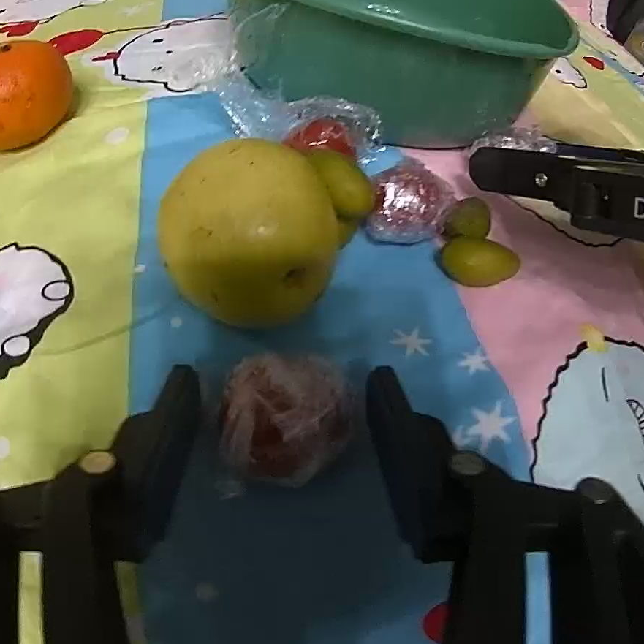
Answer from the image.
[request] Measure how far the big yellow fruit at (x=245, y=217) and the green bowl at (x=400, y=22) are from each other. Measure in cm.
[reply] about 9.5 cm
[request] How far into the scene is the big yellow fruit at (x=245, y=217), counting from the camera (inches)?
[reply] about 4.5 in
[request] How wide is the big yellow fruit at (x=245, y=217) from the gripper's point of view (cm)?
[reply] about 5.0 cm
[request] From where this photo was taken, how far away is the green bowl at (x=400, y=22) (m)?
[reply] about 0.141 m
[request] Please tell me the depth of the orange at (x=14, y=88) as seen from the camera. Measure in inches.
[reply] about 6.4 in
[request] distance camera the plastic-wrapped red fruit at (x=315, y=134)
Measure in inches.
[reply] about 6.5 in
